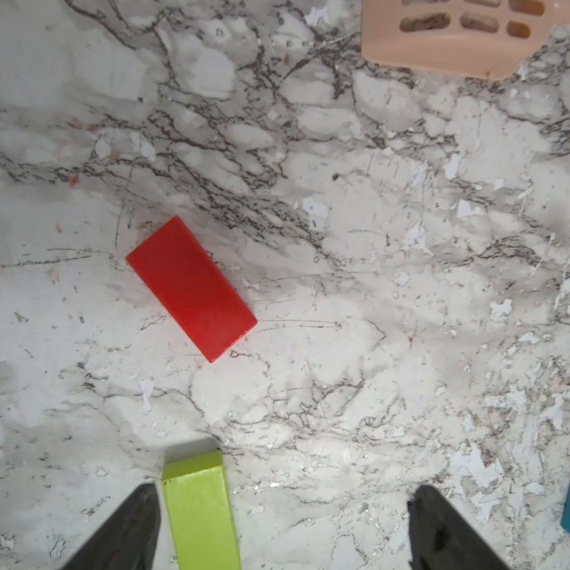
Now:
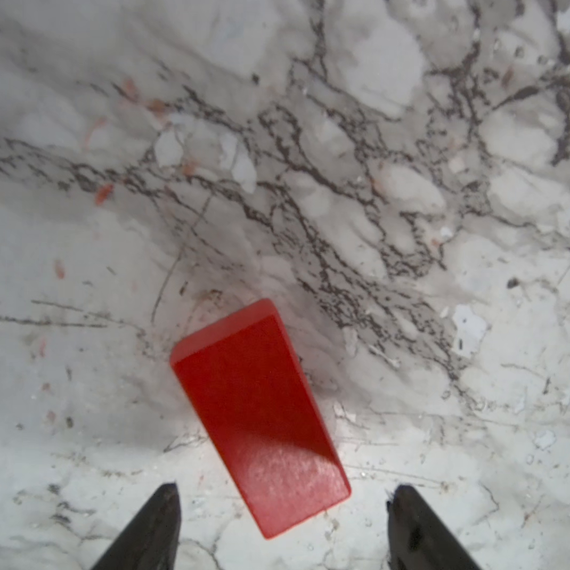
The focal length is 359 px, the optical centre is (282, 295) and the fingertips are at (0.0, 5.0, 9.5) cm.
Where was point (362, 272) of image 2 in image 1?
[234, 191]
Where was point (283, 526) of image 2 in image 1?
[219, 352]
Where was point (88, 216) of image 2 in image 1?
[68, 195]
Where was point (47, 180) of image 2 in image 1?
[43, 180]
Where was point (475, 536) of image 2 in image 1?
[376, 360]
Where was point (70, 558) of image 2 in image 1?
[99, 413]
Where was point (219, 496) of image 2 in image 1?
[183, 355]
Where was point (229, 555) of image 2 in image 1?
[202, 399]
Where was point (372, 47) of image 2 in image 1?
[200, 65]
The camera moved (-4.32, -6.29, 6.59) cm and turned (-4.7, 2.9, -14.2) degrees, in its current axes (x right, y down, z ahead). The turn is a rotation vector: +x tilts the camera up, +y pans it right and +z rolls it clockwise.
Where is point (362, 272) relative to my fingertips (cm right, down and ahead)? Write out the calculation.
Match in image 1: (234, 191)
Lens distortion: small
Without the rotation = (234, 191) rotated by (4.7, -2.9, 14.2) degrees = (246, 146)
Shift in y = 146 - 272 = -126 px
Pixels from centre = 146 - 295 = -149 px
Depth = (focal length * move down - pixels from centre * move ahead) / shift = (359 * (-6.29) - (-149) * 6.59) / (-126) = (-2258.11 - (-981.91)) / (-126) = -1276.2 / (-126) = 10.1 cm
Right of the camera = (x - centre x) * depth / focal length = (362 - 282) * 10.1 / 359 = 2.3 cm
Down from the camera = (y - centre y) * depth / focal length = (272 - 295) * 10.1 / 359 = -0.6 cm
Offset = (right, down, depth) - fingertips = (2.3, -0.6, 10.1) - (0.0, 5.0, 9.5) = (2.3, -5.6, 0.6) cm
If I closed now, would that point be between the fingertips? no
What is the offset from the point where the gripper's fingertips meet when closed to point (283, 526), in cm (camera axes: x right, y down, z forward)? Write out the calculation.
Match in image 1: (219, 352)
Lens distortion: small
Without the rotation = (219, 352) rotated by (4.7, -2.9, 14.2) degrees = (192, 303)
Shift in y = 303 - 526 = -223 px
Pixels from centre = 303 - 295 = 8 px
Depth = (focal length * move down - pixels from centre * move ahead) / shift = (359 * (-6.29) - 8 * 6.59) / (-223) = (-2258.11 - 52.72) / (-223) = -2310.83 / (-223) = 10.4 cm
Right of the camera: about 0.0 cm
Down from the camera: about 6.2 cm
Offset = (right, down, depth) - fingertips = (0.0, 6.2, 10.4) - (0.0, 5.0, 9.5) = (0.0, 1.2, 0.9) cm
If I closed now, would that point be between the fingertips? maybe
